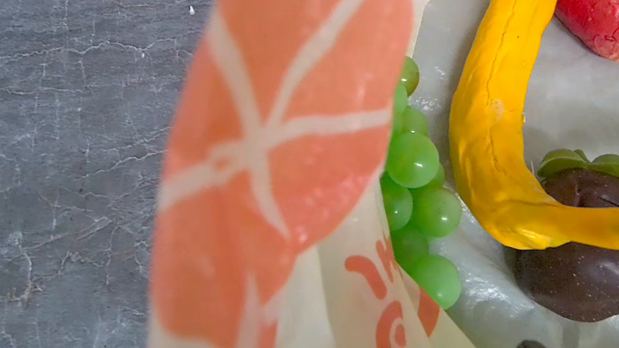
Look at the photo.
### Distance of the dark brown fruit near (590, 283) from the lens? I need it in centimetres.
15.9 cm

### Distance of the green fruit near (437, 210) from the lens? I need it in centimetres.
15.6 cm

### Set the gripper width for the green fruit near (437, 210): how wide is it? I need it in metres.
0.019 m

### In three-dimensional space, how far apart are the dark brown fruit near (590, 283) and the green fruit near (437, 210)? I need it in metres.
0.067 m

